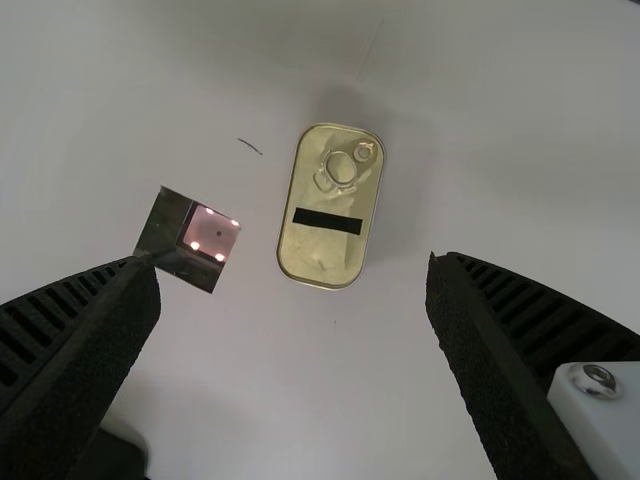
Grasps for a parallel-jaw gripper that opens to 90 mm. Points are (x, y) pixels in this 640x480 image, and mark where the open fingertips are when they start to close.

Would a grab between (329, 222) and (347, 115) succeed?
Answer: No

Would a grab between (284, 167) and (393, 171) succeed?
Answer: Yes

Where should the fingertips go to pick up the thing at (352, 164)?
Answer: [[278, 197], [386, 219]]

